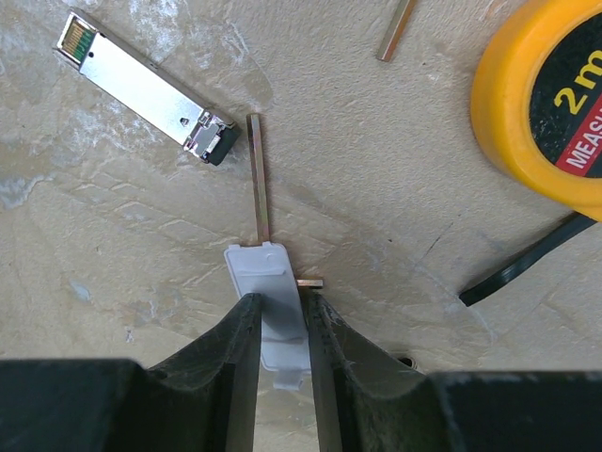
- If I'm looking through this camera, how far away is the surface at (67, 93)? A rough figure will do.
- approximately 13 centimetres
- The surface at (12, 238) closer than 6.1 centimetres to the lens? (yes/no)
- no
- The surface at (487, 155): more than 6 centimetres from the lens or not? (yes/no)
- yes
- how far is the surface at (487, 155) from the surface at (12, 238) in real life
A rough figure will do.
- approximately 17 centimetres
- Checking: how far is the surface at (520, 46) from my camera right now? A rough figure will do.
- approximately 10 centimetres
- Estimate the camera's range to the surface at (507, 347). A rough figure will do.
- approximately 15 centimetres
